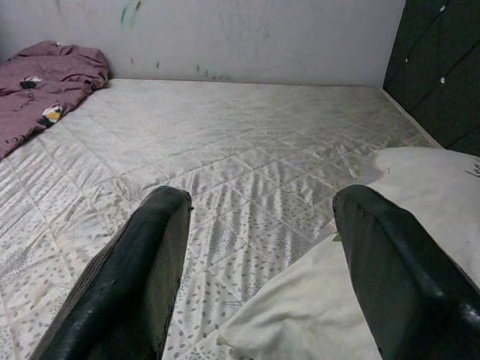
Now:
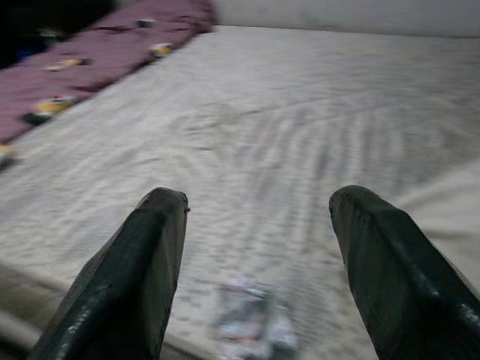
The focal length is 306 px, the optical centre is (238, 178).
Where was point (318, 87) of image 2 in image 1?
[211, 148]
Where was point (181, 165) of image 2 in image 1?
[79, 259]
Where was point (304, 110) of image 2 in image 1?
[198, 177]
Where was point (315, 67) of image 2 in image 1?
[208, 125]
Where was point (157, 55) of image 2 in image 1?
[46, 123]
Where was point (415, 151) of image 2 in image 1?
[291, 210]
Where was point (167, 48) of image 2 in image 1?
[57, 112]
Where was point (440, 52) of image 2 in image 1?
[311, 102]
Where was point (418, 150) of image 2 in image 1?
[294, 208]
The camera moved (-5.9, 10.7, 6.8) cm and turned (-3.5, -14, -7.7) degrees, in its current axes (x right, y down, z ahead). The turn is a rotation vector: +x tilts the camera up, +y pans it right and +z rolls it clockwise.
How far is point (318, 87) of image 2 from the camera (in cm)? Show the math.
Match in image 1: (211, 148)
Lens distortion: small
Corrected for the turn = (211, 148) rotated by (3.5, 14, 7.7) degrees = (292, 130)
Shift in y = 130 − 87 = 43 px
Pixels from centre = 130 − 178 = -48 px
Depth = (focal length × move down − pixels from centre × move ahead) ÷ shift = (306 × 10.7 − (-48) × 6.8) ÷ 43 = (3274.2 − (-326.4)) ÷ 43 = 3600.6 ÷ 43 = 83.7 cm
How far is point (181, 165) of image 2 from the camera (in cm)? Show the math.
Match in image 1: (79, 259)
Lens distortion: small
Corrected for the turn = (79, 259) rotated by (3.5, 14, 7.7) degrees = (159, 218)
Shift in y = 218 − 165 = 53 px
Pixels from centre = 218 − 178 = 40 px
Depth = (focal length × move down − pixels from centre × move ahead) ÷ shift = (306 × 10.7 − 40 × 6.8) ÷ 53 = (3274.2 − 272) ÷ 53 = 3002.2 ÷ 53 = 56.6 cm
